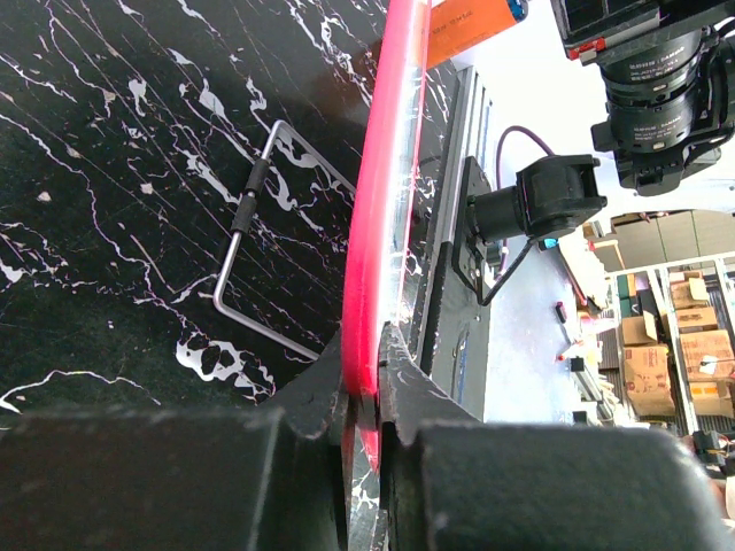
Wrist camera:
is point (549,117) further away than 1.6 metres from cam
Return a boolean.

False

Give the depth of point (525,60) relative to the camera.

0.720 metres

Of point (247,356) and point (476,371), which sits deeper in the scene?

Point (476,371)

